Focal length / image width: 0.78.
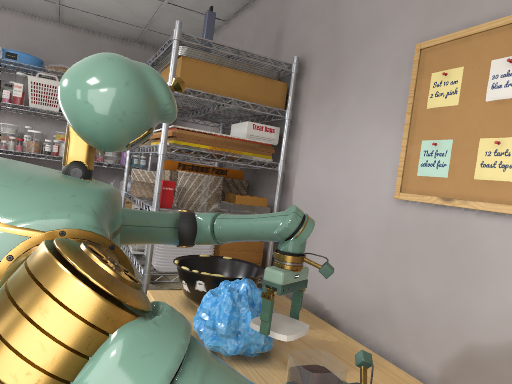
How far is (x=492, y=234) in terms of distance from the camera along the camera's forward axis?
3.093 ft

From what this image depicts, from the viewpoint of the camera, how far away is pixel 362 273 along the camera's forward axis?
1.314m

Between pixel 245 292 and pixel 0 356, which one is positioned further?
pixel 245 292

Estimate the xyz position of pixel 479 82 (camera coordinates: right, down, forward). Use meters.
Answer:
(0.553, -0.271, 1.003)

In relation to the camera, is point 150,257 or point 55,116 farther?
point 55,116

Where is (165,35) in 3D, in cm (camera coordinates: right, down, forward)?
(-70.8, -122.4, 316.8)

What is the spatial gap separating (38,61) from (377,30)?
2.543 m

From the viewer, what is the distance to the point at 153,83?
50.5cm

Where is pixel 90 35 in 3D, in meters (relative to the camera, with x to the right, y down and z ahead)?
(-1.351, -1.278, 3.307)

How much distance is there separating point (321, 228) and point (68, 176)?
3.808 ft

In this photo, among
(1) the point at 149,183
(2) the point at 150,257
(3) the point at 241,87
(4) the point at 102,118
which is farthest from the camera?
(1) the point at 149,183

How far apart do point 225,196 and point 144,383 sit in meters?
1.597

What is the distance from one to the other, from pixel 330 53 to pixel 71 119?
1.323 meters

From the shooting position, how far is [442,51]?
1.112 metres

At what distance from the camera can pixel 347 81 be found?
1.491 m

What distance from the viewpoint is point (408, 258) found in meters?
1.154

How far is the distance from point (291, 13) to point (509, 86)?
124.3cm

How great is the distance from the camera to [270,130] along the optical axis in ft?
5.913

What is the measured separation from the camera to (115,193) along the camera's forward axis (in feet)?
1.561

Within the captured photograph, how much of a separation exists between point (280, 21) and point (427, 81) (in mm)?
1094

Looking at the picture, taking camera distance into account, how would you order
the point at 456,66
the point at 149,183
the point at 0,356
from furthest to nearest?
1. the point at 149,183
2. the point at 456,66
3. the point at 0,356

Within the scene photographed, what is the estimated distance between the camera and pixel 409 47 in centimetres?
123.6

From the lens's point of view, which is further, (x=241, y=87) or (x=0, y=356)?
(x=241, y=87)
